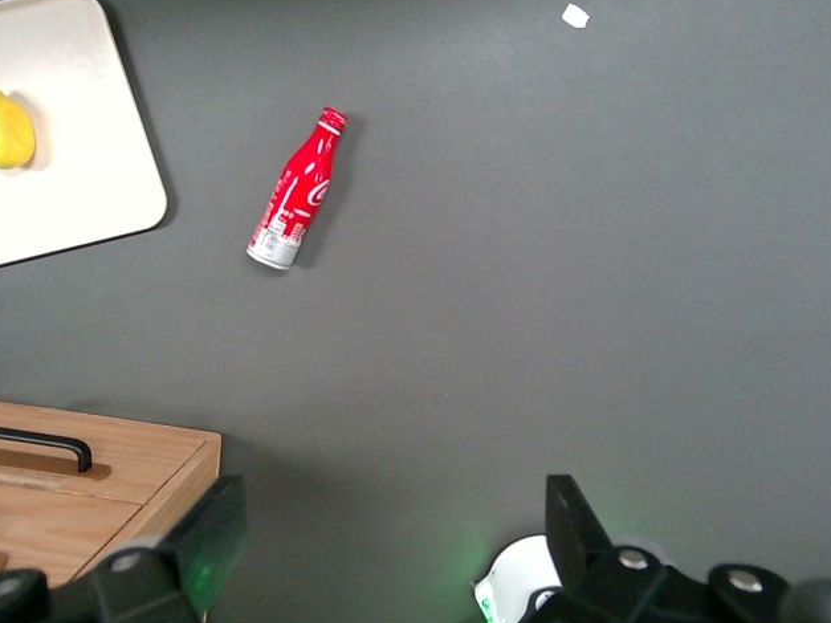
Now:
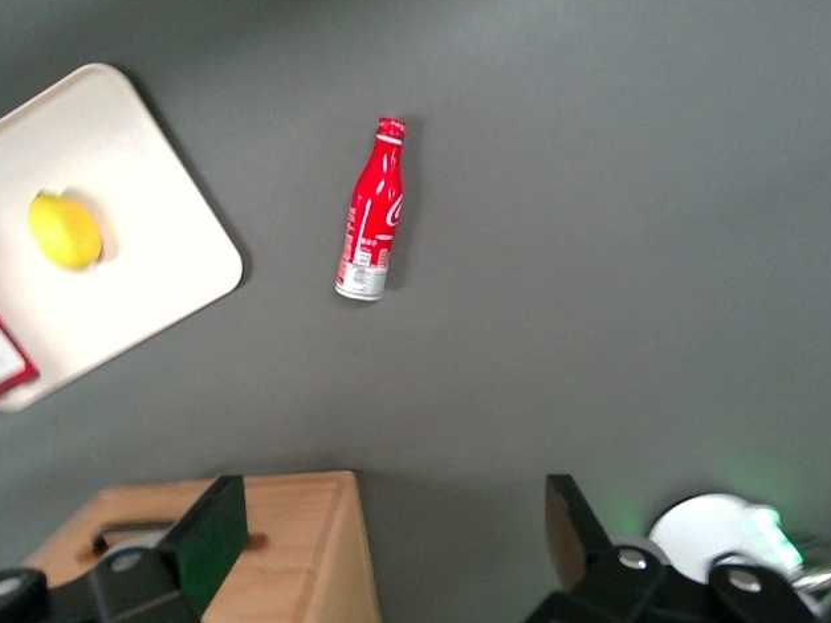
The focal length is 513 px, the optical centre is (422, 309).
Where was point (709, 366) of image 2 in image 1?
[573, 410]
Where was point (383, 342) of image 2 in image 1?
[281, 314]
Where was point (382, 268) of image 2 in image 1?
[294, 241]
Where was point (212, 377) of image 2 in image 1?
[108, 307]
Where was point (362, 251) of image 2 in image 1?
[279, 220]
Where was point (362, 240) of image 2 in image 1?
[281, 211]
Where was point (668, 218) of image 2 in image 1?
[562, 264]
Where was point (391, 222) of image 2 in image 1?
[312, 201]
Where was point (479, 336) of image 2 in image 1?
[371, 330]
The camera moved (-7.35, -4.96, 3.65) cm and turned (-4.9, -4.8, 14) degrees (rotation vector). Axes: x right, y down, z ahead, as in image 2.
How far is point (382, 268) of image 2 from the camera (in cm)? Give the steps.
Match in image 1: (294, 241)
Lens distortion: small
Corrected for the turn = (294, 241) rotated by (4.9, 4.8, -14) degrees = (319, 226)
Shift in x = 319 - 382 = -63 px
Pixels from centre = 319 - 422 = -103 px
Depth = (focal length · move right - pixels from centre · move ahead) / shift = (513 · (-7.35) - (-103) · 3.65) / (-63) = (-3770.55 - (-375.95)) / (-63) = -3394.6 / (-63) = 53.9 cm
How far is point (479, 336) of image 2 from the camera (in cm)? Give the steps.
Match in image 1: (371, 330)
Lens distortion: small
Corrected for the turn = (371, 330) rotated by (4.9, 4.8, -14) degrees = (415, 293)
Shift in x = 415 - 479 = -64 px
Pixels from centre = 415 - 422 = -7 px
Depth = (focal length · move right - pixels from centre · move ahead) / shift = (513 · (-7.35) - (-7) · 3.65) / (-64) = (-3770.55 - (-25.55)) / (-64) = -3745 / (-64) = 58.5 cm
